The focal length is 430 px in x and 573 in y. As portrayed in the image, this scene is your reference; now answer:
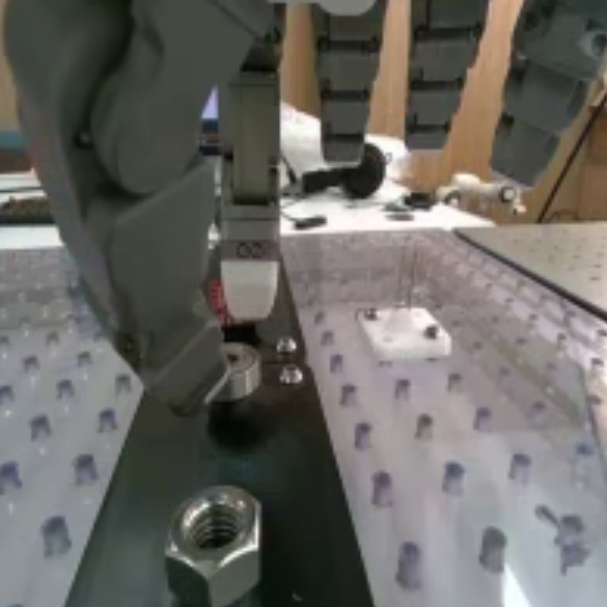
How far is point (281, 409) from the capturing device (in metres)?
0.157

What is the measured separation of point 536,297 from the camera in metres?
0.268

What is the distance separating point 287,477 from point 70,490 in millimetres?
71

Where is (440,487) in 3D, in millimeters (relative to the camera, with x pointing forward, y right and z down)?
(133, 44, 44)

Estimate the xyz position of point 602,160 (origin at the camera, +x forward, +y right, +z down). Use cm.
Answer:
(263.7, 192.0, -69.4)

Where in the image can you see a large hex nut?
[216, 546]

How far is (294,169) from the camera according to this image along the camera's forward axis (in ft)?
3.586

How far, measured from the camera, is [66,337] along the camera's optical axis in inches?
9.17

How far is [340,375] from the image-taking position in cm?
19.4

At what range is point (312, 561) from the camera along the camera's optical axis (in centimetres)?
10.3

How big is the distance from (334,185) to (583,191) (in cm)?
255.0

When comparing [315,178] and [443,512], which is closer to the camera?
[443,512]

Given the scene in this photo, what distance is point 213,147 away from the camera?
38.92 inches

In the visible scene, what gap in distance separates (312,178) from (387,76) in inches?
64.30

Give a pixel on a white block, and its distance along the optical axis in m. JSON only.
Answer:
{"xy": [406, 334], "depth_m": 0.210}

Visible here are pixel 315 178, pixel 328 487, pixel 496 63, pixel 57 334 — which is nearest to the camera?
pixel 328 487

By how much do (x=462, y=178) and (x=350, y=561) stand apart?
2.595m

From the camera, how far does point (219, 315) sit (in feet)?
0.679

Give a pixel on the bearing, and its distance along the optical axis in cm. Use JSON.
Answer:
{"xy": [241, 371], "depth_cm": 14.5}

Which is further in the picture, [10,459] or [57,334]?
[57,334]
